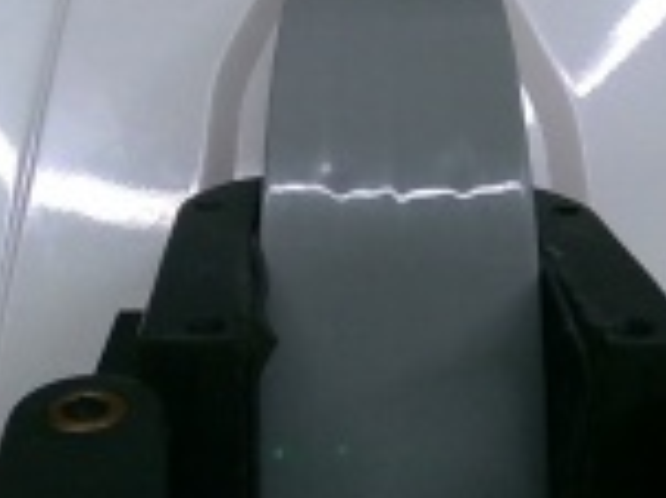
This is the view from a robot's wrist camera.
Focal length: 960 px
quick q: pixel (28,495) farther from cam than pixel (544,460)?

No.

What's the z-distance of pixel (646,332) from the camera? No need to be exact. Write numbers in words.

Eight centimetres.

What distance is pixel (68,429) from the camera at? No need to be exact. Write numbers in words.

Seven centimetres.

How far from the camera would you say pixel (579,354) is? No need to be exact. Write numbers in words.

Eight centimetres.

Depth estimate for pixel (566,363), please. No need to be exact. Write numbers in words.

Eight centimetres.

